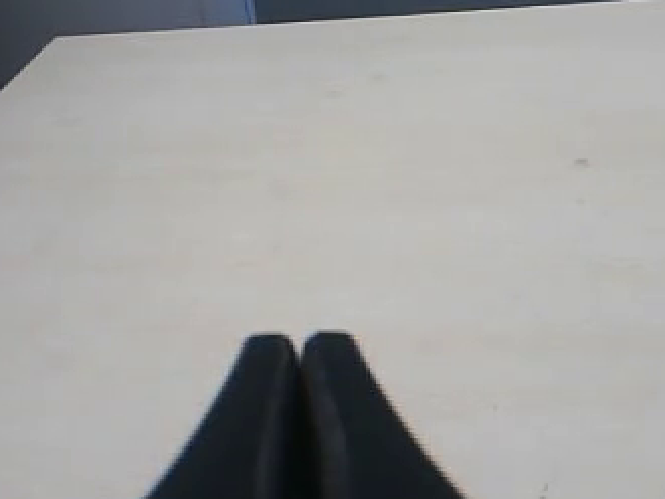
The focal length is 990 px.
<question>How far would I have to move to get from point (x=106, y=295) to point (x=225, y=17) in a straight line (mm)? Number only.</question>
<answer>716</answer>
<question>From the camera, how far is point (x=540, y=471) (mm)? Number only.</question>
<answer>365</answer>
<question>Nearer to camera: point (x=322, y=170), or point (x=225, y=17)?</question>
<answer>point (x=322, y=170)</answer>
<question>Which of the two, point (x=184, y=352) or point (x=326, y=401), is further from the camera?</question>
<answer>point (x=184, y=352)</answer>
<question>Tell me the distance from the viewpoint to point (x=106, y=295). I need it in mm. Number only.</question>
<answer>488</answer>
